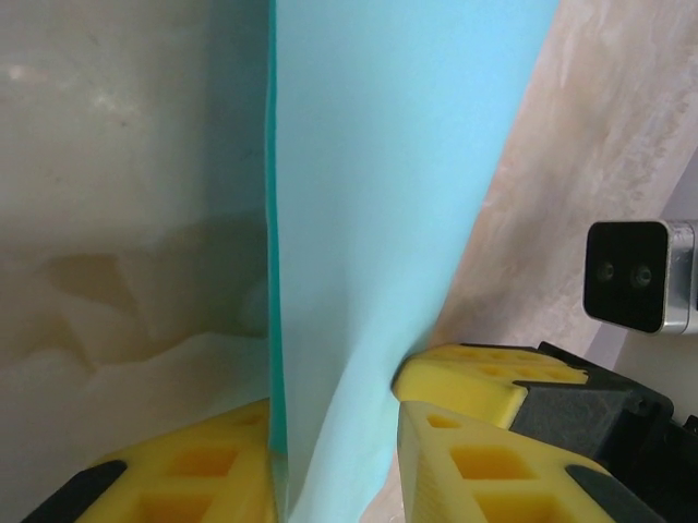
Between the tall panel located at [383, 218] and pixel [402, 311], the one that comes first in depth is the tall panel located at [383, 218].
Between pixel [639, 272] and pixel [107, 354], the one that comes first in depth is pixel [107, 354].
Between pixel [520, 354] and pixel [573, 292], the one that comes first in depth is pixel [520, 354].
Between pixel [435, 50] and pixel [612, 97], the one that comes first in depth is pixel [435, 50].
The real-world distance between the tall panel located at [383, 218] and pixel [612, 97] is approximately 160 mm.
